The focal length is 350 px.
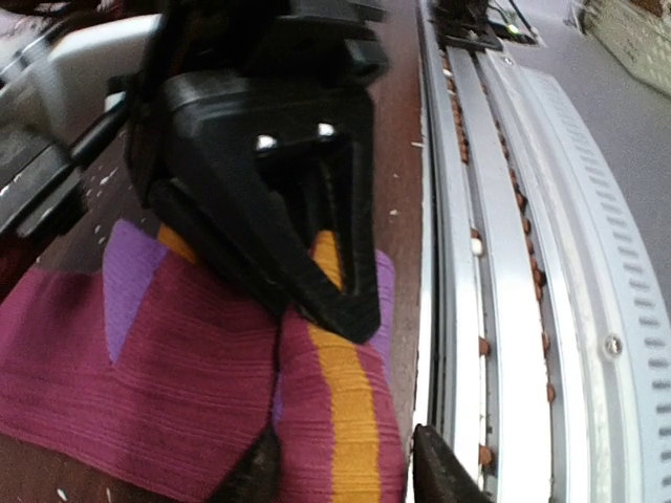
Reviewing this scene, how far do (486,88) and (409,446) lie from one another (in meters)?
0.266

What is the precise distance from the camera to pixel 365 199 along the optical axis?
108 millimetres

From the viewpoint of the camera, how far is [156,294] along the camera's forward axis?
0.106 meters

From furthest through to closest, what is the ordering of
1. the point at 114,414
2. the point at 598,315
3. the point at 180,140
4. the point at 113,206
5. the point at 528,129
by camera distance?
the point at 528,129, the point at 113,206, the point at 598,315, the point at 114,414, the point at 180,140

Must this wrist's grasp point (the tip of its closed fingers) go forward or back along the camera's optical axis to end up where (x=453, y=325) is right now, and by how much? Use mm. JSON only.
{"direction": "forward", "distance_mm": 41}

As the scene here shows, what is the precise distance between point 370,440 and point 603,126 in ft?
0.987

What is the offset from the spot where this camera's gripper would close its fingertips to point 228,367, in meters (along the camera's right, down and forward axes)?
(-0.039, -0.018, 0.014)

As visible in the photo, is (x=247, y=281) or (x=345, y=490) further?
(x=247, y=281)

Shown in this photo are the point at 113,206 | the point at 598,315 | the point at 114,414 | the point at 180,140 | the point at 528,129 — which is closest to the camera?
the point at 180,140

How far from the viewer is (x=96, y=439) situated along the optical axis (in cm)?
8.9

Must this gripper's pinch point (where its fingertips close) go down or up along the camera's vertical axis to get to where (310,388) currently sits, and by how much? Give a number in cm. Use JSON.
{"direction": "up", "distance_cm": 1.8}

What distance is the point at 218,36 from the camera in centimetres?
6.6

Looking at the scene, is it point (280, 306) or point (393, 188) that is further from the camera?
point (393, 188)

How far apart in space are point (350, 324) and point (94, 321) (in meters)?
0.101

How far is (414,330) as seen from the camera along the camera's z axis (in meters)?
0.131

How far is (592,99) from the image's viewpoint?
256 mm

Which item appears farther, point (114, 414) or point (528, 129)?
point (528, 129)

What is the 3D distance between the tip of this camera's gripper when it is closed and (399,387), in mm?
32

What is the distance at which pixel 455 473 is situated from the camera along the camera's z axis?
0.066m

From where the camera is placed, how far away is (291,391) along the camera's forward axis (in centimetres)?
9.2

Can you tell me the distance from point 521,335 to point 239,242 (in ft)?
0.370

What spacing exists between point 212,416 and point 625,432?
15.7cm

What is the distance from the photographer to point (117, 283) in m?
0.101

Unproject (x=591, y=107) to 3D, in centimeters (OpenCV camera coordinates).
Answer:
(22.3, -13.9, 24.4)

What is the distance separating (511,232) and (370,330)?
0.097 metres

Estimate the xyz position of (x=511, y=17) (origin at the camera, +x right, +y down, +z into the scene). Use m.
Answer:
(0.221, -0.324, 0.356)

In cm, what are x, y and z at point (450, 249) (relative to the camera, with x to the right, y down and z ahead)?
(4.8, -0.5, 15.5)
